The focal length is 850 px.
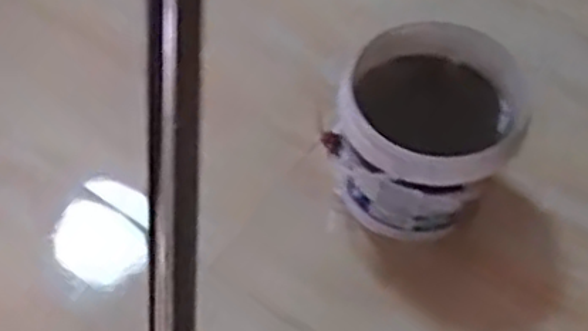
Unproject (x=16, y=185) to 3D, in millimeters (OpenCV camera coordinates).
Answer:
(-493, 33, 1469)

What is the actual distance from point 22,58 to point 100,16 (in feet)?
0.576

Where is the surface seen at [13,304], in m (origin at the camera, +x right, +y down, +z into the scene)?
(-0.459, 0.227, 1.342)

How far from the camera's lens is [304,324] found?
1335 millimetres

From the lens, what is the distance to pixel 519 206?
4.730 feet

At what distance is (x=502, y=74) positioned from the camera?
1296 millimetres

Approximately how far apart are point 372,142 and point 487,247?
0.321 meters

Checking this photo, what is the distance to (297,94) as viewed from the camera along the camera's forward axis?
1.481m

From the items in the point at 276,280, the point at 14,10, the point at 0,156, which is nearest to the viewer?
the point at 276,280

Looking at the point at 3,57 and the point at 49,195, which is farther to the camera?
the point at 3,57

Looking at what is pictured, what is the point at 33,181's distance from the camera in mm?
1470

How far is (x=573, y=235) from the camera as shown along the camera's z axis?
4.632 ft

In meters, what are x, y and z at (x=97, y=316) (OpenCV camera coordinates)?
(-0.312, 0.239, 1.316)

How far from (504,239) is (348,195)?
257mm

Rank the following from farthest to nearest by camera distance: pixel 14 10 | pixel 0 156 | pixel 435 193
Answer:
1. pixel 14 10
2. pixel 0 156
3. pixel 435 193

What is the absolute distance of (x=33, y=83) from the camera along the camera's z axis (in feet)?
5.240

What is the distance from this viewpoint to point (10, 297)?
1349 millimetres

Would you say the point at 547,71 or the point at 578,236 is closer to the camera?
the point at 578,236

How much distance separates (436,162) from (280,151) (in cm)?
37.2

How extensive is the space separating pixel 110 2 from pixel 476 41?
0.709 m

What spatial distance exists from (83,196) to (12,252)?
0.503 feet

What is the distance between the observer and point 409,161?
1193 mm

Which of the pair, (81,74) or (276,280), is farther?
(81,74)
